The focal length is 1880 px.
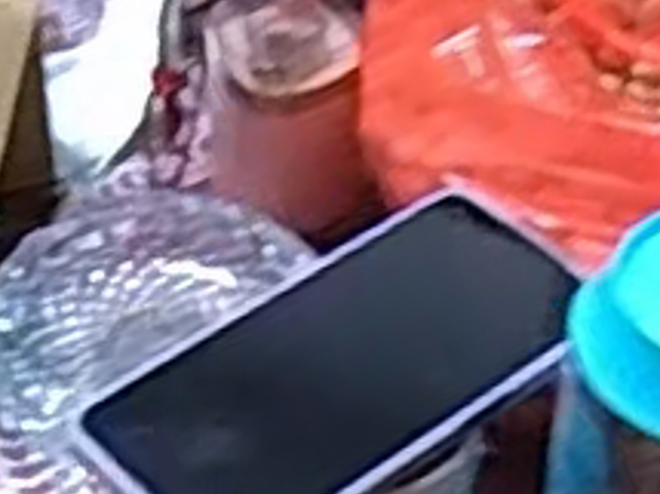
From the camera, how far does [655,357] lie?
1.633 feet

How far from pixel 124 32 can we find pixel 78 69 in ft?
0.08

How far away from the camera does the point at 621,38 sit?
2.360 feet

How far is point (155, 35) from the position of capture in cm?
79.2

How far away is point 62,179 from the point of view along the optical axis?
751 mm

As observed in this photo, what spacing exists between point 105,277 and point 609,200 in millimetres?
188

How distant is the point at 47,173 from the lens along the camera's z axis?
735 millimetres

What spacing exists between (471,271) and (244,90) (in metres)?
0.13

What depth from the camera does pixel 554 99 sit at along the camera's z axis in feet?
2.09

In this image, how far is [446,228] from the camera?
0.62m

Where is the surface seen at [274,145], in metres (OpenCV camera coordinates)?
(-0.021, -0.038, 0.711)

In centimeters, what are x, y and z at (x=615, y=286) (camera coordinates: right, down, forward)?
(7.7, 1.1, 51.6)

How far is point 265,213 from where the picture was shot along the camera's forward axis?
69.9 cm

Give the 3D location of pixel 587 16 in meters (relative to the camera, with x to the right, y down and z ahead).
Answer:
(0.096, -0.086, 0.717)

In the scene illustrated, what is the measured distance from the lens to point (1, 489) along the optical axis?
639mm
